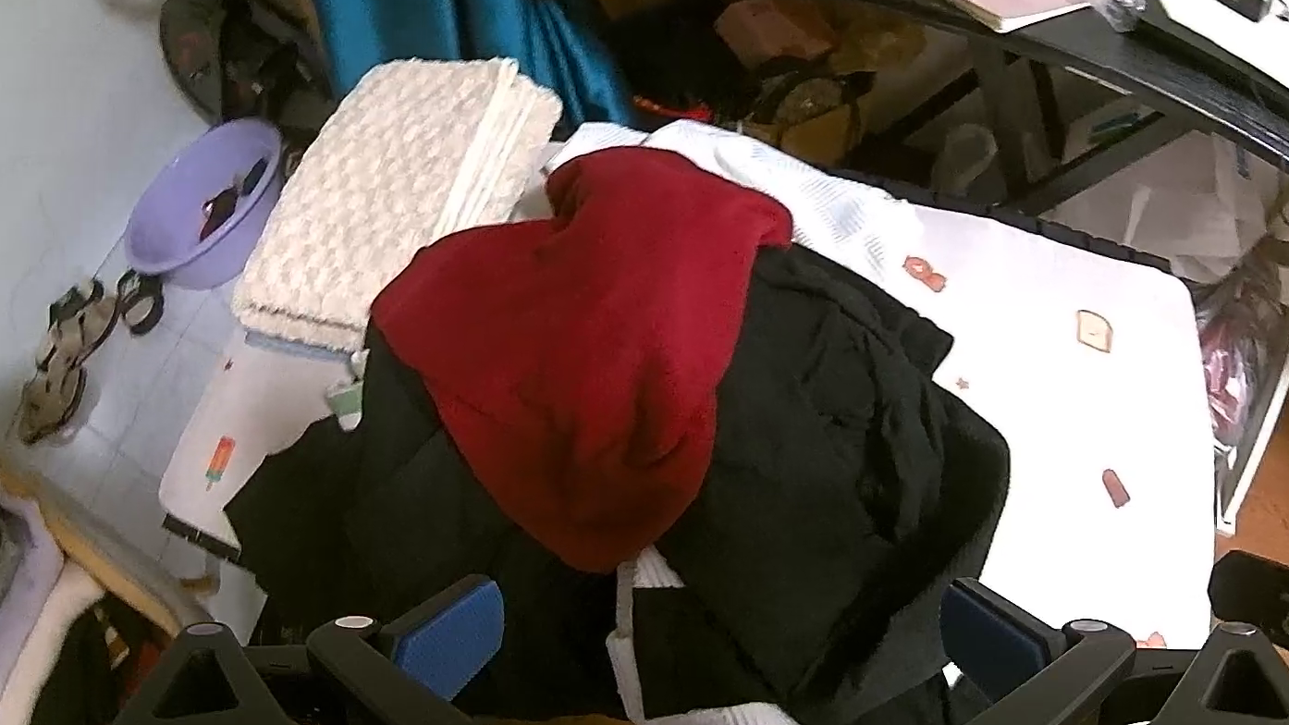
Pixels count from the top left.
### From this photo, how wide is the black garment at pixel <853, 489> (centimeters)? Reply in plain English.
The width of the black garment at pixel <853, 489> is 17.5 centimeters.

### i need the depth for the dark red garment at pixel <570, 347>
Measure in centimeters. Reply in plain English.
The dark red garment at pixel <570, 347> is at a depth of 39.5 centimeters.

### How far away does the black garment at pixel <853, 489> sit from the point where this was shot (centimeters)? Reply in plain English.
Measured from the camera, the black garment at pixel <853, 489> is 44.0 centimeters away.

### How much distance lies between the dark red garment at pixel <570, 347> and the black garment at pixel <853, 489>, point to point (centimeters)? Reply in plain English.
The estimated distance from the black garment at pixel <853, 489> to the dark red garment at pixel <570, 347> is 19.7 centimeters.

